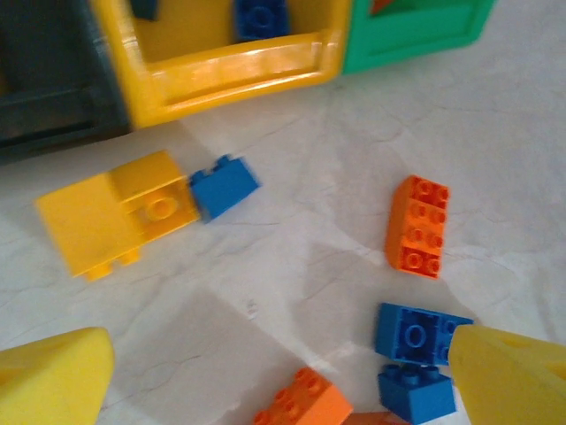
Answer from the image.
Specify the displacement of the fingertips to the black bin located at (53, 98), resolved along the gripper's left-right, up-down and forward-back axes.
left 9.5 cm, then up 5.2 cm, then forward 8.4 cm
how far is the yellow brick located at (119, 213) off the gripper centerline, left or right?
left 7.3 cm
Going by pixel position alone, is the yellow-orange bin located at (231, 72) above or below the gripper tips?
above
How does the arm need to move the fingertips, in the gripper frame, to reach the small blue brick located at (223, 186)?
left 2.8 cm, then up 0.8 cm, then forward 9.6 cm
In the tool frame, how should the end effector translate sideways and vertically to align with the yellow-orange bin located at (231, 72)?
left 2.4 cm, then up 6.0 cm
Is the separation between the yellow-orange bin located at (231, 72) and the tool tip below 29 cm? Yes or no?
yes
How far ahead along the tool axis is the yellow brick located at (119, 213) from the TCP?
7.4 cm
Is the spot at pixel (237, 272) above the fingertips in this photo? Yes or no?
yes
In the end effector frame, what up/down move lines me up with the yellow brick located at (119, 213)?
up 0.3 cm
